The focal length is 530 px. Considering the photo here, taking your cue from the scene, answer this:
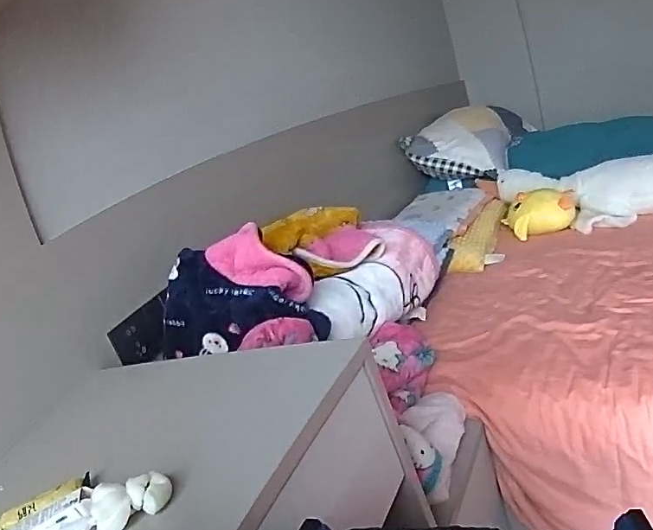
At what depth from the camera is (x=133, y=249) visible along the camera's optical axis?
903mm

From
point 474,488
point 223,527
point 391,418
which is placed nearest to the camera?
point 223,527

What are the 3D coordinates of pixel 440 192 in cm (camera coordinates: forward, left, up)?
(187.6, -39.6, 26.6)

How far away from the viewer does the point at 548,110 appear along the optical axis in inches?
105.82

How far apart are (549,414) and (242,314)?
1.706ft

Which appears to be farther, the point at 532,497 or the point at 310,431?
the point at 532,497

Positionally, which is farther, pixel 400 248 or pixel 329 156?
pixel 329 156

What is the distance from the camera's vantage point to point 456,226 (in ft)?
4.881

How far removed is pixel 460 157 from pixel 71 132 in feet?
4.656

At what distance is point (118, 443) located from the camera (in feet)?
1.746

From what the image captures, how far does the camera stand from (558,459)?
79.0cm

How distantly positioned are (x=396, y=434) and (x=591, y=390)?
40.8 centimetres

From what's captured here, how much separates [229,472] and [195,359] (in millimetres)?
282

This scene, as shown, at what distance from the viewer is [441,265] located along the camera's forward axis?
1368 millimetres

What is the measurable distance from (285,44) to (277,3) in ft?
0.431

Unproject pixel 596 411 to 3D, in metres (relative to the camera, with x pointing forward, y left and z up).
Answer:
(0.751, -0.431, -0.227)

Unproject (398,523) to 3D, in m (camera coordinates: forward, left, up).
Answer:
(0.552, -0.074, -0.293)

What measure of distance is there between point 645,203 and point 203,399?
137.6cm

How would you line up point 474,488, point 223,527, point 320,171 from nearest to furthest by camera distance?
point 223,527, point 474,488, point 320,171

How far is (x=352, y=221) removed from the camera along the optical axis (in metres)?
1.165

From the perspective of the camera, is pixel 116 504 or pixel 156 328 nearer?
pixel 116 504

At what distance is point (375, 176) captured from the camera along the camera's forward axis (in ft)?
5.739

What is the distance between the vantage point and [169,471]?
438 millimetres
